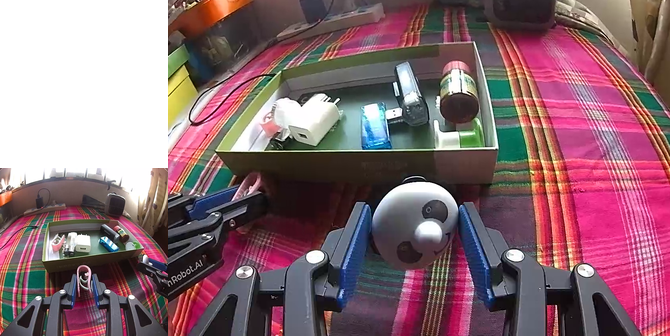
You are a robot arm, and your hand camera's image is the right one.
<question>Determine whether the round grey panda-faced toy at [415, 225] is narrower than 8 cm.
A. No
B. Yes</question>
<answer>B. Yes</answer>
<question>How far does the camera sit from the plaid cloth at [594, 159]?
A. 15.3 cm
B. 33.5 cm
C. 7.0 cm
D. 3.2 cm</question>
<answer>A. 15.3 cm</answer>
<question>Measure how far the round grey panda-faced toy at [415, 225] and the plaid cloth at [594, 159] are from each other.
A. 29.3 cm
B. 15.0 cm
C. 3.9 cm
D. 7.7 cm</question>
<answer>B. 15.0 cm</answer>
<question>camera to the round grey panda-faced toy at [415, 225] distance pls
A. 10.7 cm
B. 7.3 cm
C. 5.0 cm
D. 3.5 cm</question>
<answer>A. 10.7 cm</answer>
